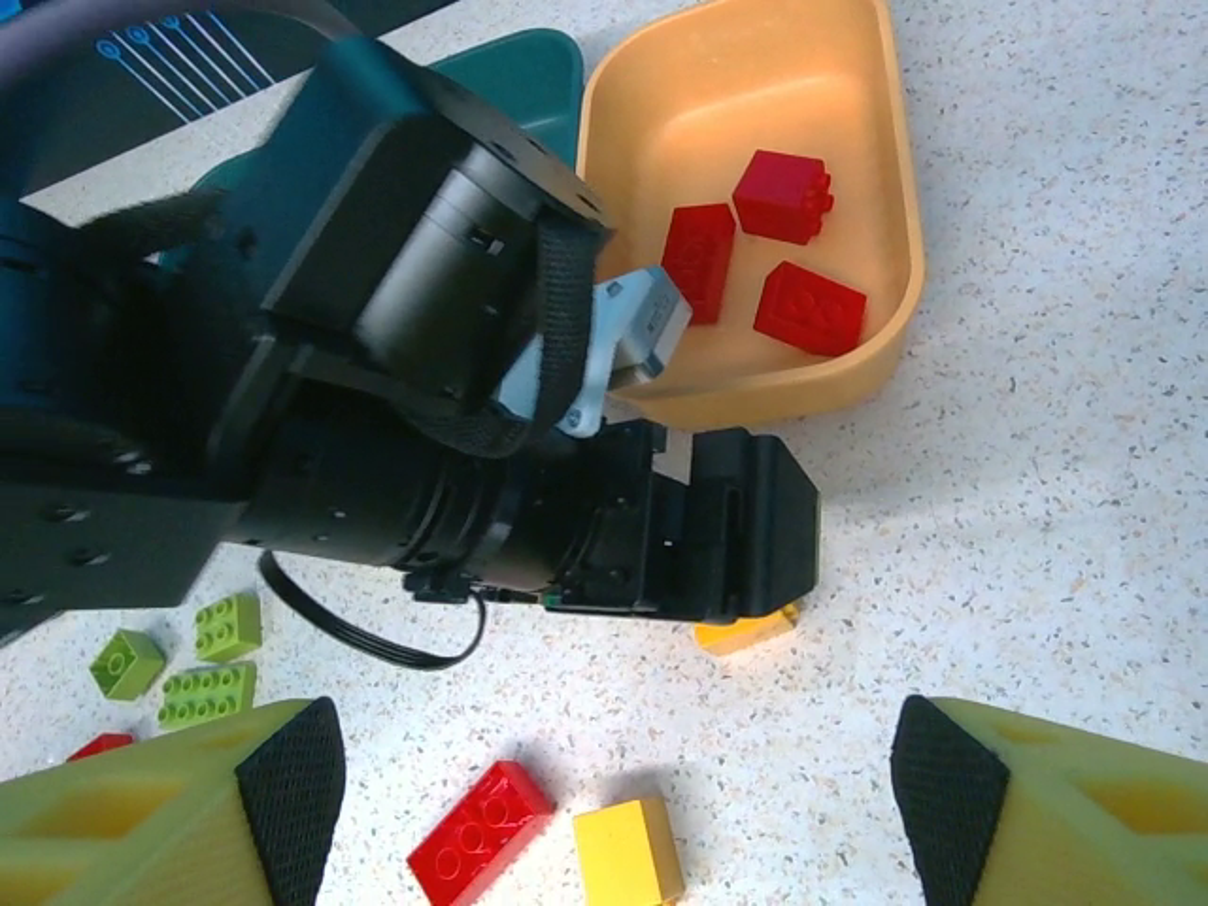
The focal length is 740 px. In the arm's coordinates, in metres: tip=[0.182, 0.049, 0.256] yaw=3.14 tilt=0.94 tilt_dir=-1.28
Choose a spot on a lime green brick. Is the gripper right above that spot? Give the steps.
Lime green brick: at (199, 697)
Spot straight below the gripper: (841, 771)
Gap right in the picture ≈ -0.365 m
Gap up in the picture ≈ 0.046 m
Picture right, in the arm's axes = (cos(yaw), sin(yaw)) = (cos(3.14), sin(3.14)) = (-1.000, 0.002)
Picture up, in the arm's axes = (-sin(yaw), cos(yaw)) = (-0.002, -1.000)
Move = gap right * picture right + gap up * picture up = -0.365 * (-1.000, 0.002) + 0.046 * (-0.002, -1.000) = (0.365, -0.047) m
New position = tip + move = (0.182, 0.049) + (0.365, -0.047) = (0.547, 0.002) m
Length of the move = sqrt(0.365^2 + (-0.047)^2) = 0.368 m
Lined up (within 0.02 m)? 0.368 >= 0.02, so no
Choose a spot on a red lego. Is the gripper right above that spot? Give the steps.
Red lego: at (504, 810)
Spot straight below the gripper: (841, 771)
Gap right in the picture ≈ -0.145 m
Gap up in the picture ≈ -0.014 m
Picture right, in the arm's axes = (cos(yaw), sin(yaw)) = (cos(3.14), sin(3.14)) = (-1.000, 0.002)
Picture up, in the arm's axes = (-sin(yaw), cos(yaw)) = (-0.002, -1.000)
Move = gap right * picture right + gap up * picture up = -0.145 * (-1.000, 0.002) + (-0.014) * (-0.002, -1.000) = (0.145, 0.014) m
New position = tip + move = (0.182, 0.049) + (0.145, 0.014) = (0.327, 0.063) m
Length of the move = sqrt(0.145^2 + 0.014^2) = 0.146 m
Lined up (within 0.02 m)? 0.146 >= 0.02, so no
